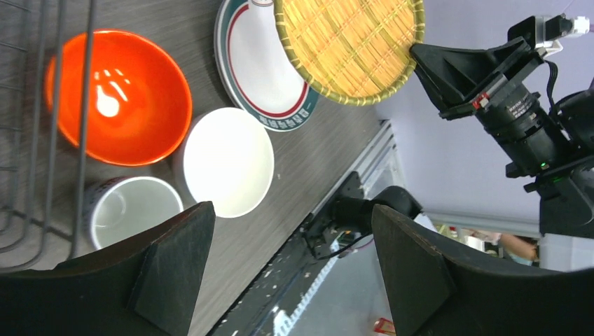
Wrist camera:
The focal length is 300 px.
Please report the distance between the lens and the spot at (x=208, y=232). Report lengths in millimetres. Approx. 141 mm.
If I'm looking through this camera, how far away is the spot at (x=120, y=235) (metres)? Approx. 0.294 m.
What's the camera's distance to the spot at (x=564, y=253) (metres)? Approx. 0.349 m.
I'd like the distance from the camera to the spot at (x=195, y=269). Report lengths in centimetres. Approx. 12.2 cm.
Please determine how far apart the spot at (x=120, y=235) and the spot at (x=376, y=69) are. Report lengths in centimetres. Approx. 31.1 cm.
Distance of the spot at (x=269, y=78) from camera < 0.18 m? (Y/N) N.
